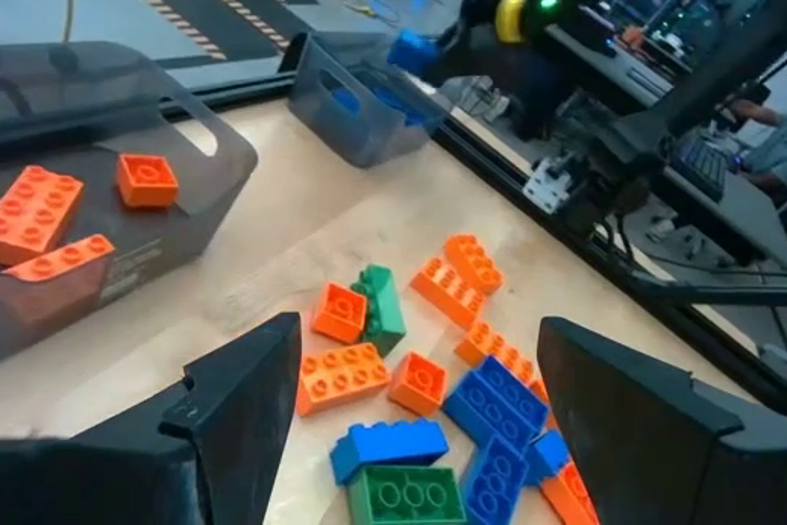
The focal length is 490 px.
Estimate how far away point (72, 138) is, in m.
0.351
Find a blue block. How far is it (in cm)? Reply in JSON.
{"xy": [407, 442], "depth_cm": 29.1}
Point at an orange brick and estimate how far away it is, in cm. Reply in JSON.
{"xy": [343, 372], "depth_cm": 32.0}
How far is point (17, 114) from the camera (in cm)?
30.8
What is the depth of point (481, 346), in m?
0.408
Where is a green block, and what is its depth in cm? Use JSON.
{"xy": [399, 495], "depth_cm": 27.8}
